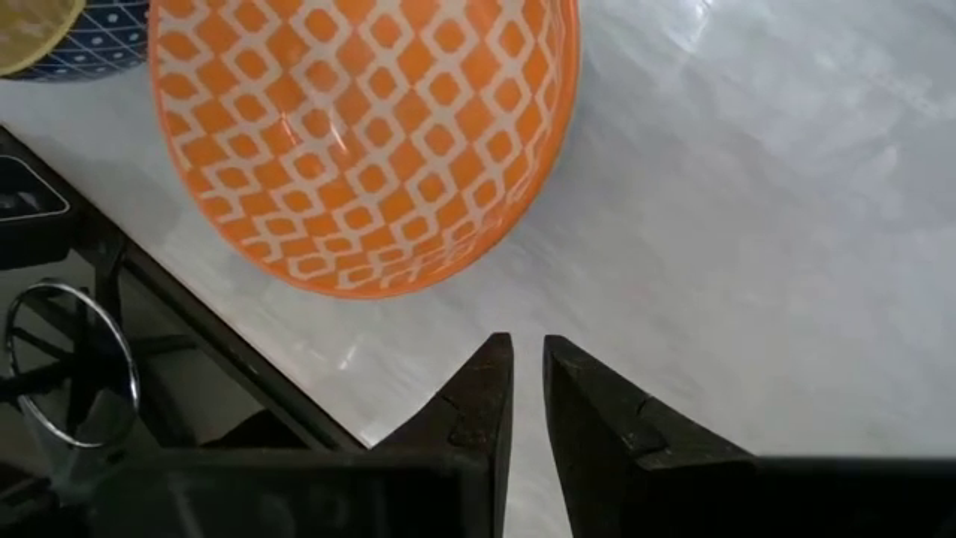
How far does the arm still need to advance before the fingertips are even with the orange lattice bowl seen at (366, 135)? about 8.5 centimetres
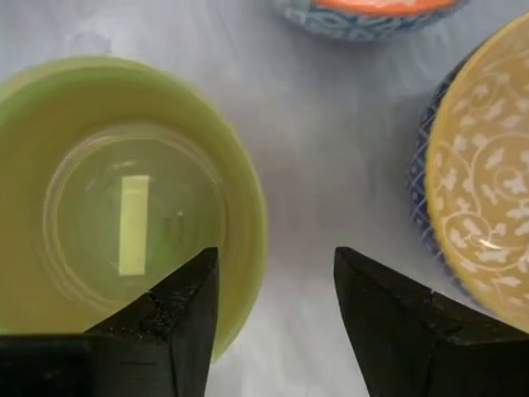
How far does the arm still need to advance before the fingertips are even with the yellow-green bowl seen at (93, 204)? about 5.5 centimetres
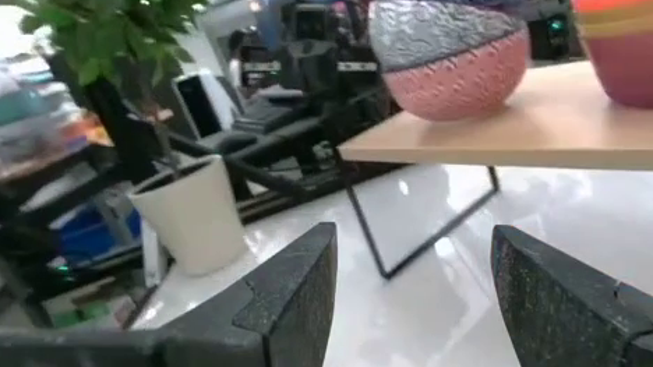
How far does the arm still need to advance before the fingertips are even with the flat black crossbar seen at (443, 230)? about 36.1 centimetres
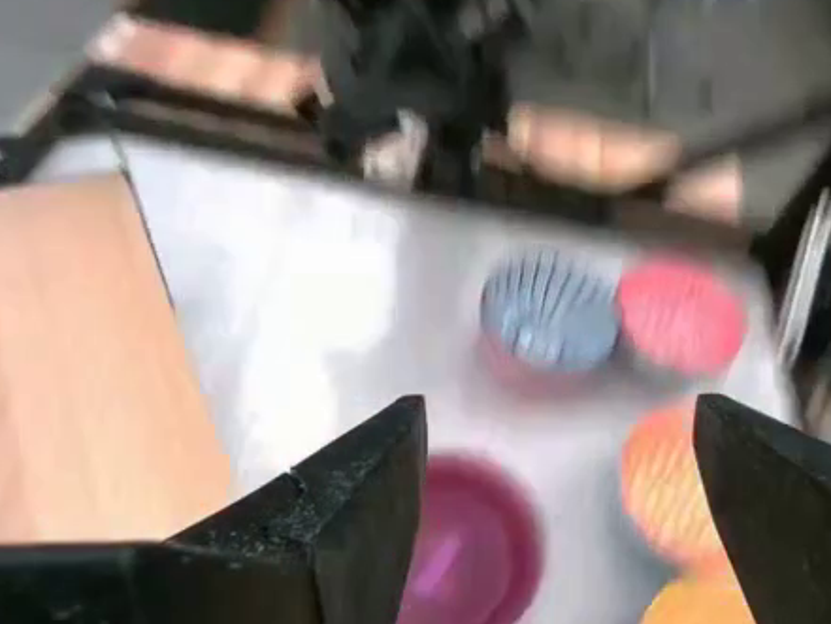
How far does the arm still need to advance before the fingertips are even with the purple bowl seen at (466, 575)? about 22.9 centimetres
